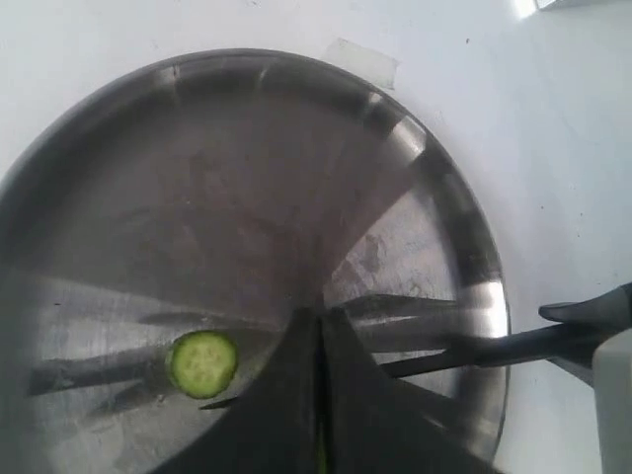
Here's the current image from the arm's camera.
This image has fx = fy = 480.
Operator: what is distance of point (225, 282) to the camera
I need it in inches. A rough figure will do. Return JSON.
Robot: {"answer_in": 8}
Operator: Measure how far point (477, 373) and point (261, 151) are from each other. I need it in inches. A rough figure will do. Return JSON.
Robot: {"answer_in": 6}
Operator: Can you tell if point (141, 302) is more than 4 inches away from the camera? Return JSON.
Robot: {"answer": true}
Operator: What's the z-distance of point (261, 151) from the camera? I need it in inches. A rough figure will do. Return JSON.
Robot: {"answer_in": 9}
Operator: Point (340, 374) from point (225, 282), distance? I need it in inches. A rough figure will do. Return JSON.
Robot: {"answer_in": 5}
